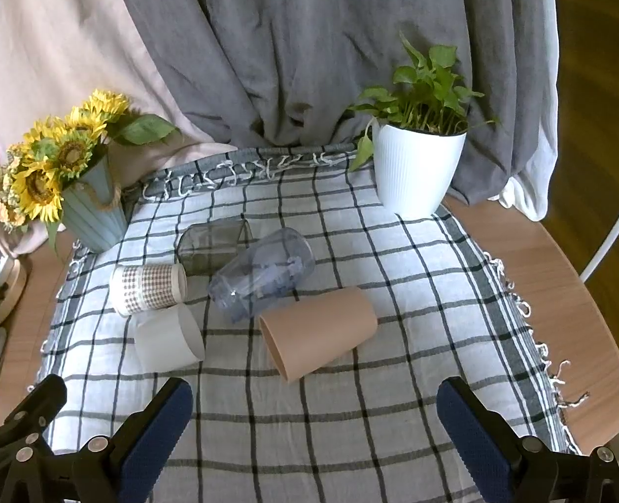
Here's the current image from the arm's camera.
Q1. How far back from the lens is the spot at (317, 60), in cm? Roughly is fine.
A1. roughly 41 cm

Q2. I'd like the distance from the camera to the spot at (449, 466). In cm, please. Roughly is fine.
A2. roughly 22 cm

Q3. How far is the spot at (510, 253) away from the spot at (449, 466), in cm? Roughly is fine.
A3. roughly 35 cm

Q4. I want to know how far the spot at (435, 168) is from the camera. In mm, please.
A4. roughly 397 mm

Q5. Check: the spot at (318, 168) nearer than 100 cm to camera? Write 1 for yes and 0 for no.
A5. 1

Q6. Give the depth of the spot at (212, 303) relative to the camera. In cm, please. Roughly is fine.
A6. roughly 38 cm

